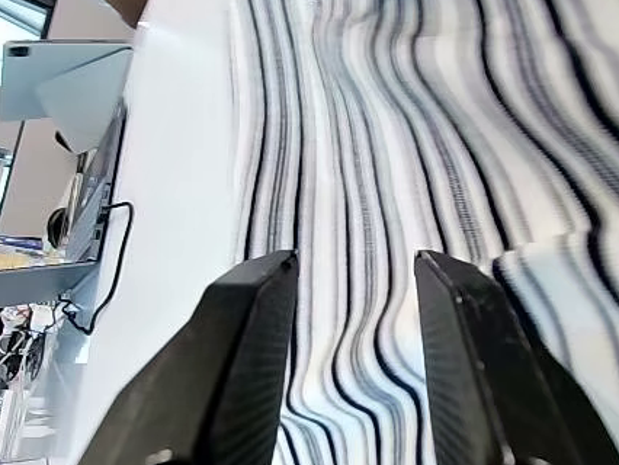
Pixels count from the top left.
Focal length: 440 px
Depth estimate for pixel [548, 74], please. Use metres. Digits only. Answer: 0.112
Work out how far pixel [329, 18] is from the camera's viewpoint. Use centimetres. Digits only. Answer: 22.4
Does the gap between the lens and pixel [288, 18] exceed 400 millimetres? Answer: No.
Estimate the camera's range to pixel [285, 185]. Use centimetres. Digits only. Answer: 22.6
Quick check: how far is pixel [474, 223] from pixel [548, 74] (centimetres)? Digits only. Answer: 4.4
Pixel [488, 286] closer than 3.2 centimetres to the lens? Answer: No.
